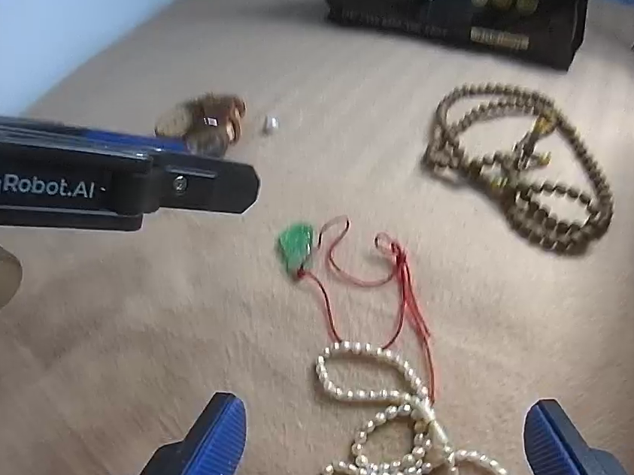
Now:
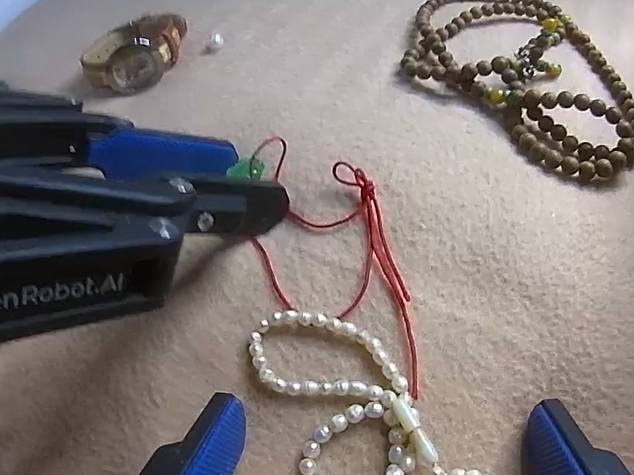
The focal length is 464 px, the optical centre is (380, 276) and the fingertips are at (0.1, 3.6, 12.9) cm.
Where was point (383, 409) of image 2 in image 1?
[410, 409]
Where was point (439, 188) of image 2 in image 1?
[452, 256]
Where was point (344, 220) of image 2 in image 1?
[384, 280]
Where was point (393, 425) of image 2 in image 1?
[417, 419]
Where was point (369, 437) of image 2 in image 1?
[400, 429]
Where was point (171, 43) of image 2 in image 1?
[235, 123]
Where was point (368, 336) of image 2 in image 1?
[400, 360]
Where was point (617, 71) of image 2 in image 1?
[595, 157]
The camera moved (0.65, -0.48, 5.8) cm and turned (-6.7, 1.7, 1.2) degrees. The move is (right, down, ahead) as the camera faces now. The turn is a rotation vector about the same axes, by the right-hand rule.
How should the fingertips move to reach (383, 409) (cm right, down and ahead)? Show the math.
In image 1: (410, 409)
Lens distortion: small
Without the rotation = (410, 409) rotated by (6.7, -1.7, -1.2) degrees = (398, 351)
Shift in y = 351 - 409 = -58 px
Pixels from centre = 351 - 276 = 75 px
Depth = (focal length · move down - pixels from centre · move ahead) / shift = (464 · (-0.48) - 75 · 5.8) / (-58) = (-222.72 - 435) / (-58) = -657.72 / (-58) = 11.3 cm
Right of the camera = (x - centre x) · depth / focal length = (383 - 380) · 11.3 / 464 = 0.1 cm
Down from the camera = (y - centre y) · depth / focal length = (409 - 276) · 11.3 / 464 = 3.2 cm
Offset = (right, down, depth) - fingertips = (0.1, 3.2, 11.3) - (0.1, 3.6, 12.9) = (0.0, -0.4, -1.6) cm
Is that point where the fingertips would close? yes
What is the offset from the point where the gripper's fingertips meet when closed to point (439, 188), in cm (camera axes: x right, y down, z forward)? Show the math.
In image 1: (452, 256)
Lens distortion: too large to triangulate
Depth by eye ≈ 15.5 cm
Right of the camera = (x - centre x) · depth / focal length = (439 - 380) · 15.5 / 464 = 2.0 cm
Down from the camera = (y - centre y) · depth / focal length = (188 - 276) · 15.5 / 464 = -2.9 cm
Offset = (right, down, depth) - fingertips = (2.0, -2.9, 15.5) - (0.1, 3.6, 12.9) = (1.9, -6.5, 2.6) cm
Is that point where the fingertips would close? no
